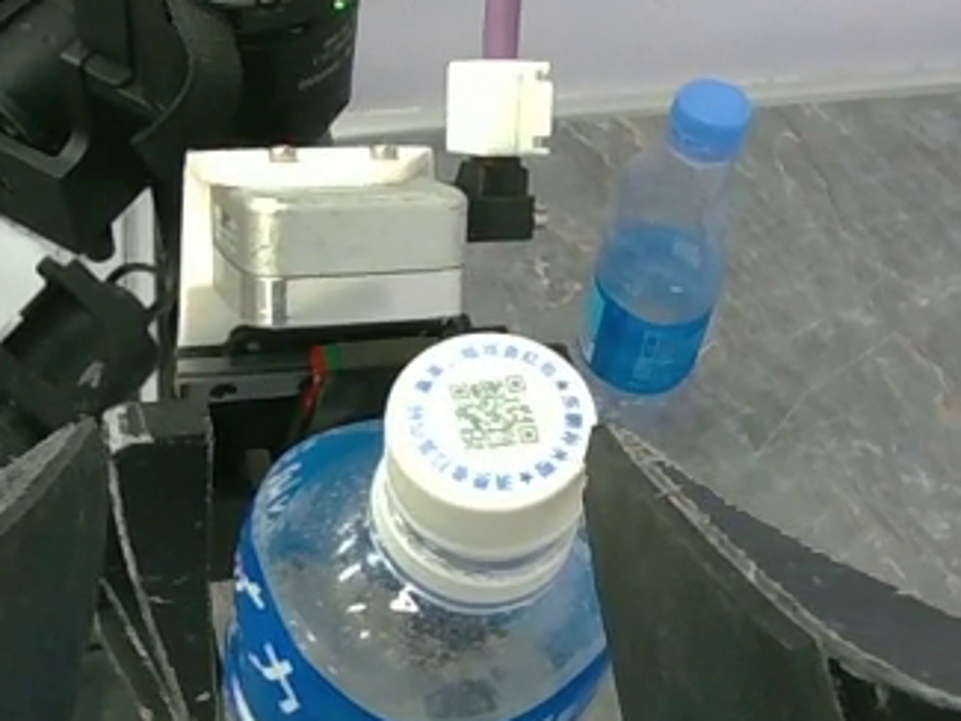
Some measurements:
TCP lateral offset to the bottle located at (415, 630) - 0.4 in right
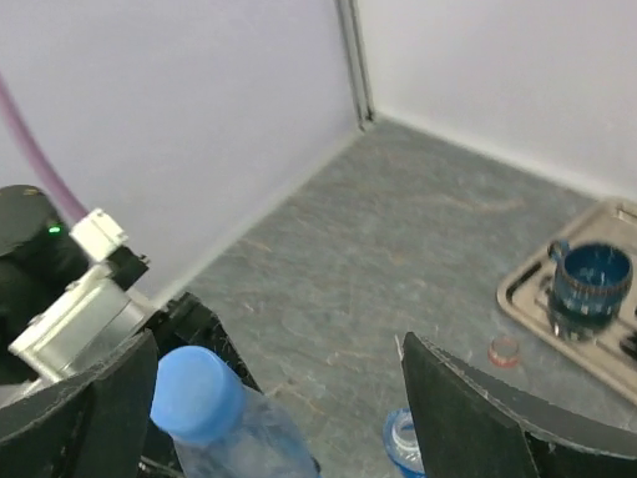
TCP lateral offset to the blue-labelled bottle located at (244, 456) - 0.6 in left
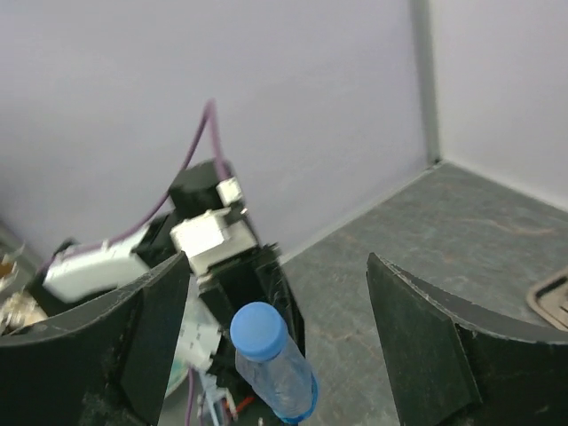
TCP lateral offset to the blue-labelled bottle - 0.2 in left
